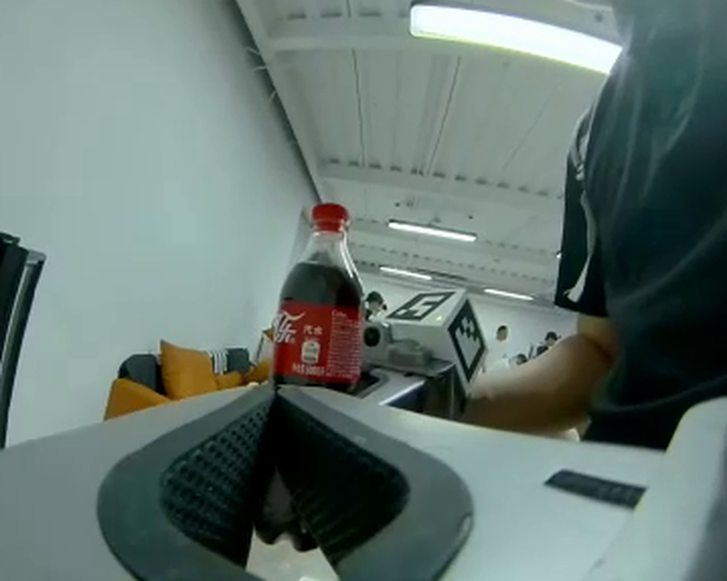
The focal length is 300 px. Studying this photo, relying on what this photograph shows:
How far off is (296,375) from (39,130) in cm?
111.9

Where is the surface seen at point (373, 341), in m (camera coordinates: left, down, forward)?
(-0.010, 0.045, 0.280)

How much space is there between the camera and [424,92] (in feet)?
7.051

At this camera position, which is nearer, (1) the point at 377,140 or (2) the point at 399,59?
(2) the point at 399,59

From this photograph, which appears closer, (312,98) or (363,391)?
(363,391)

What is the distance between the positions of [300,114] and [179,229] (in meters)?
1.682

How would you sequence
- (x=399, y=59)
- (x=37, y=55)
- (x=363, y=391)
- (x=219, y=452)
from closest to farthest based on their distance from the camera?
(x=219, y=452) < (x=363, y=391) < (x=37, y=55) < (x=399, y=59)

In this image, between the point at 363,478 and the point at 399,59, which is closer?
the point at 363,478

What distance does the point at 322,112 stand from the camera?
2.510 meters

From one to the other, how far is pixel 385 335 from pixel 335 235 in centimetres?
10.4

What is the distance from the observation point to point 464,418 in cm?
27.1

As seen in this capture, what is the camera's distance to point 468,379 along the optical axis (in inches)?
10.05

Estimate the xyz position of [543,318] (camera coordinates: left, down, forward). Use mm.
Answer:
(-3388, 586, 5779)

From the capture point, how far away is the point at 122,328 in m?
1.122

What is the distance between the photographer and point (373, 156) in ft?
10.429

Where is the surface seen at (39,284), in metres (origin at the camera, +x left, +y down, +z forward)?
(1.060, 0.025, 0.655)

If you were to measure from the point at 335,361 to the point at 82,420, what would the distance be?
1493 millimetres

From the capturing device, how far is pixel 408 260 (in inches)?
221.38

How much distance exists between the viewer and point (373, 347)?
10.90 inches

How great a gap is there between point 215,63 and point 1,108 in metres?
1.273

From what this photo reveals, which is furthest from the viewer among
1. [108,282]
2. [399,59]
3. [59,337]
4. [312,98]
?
[312,98]

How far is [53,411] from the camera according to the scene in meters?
0.783

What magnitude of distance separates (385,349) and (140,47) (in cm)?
146.3
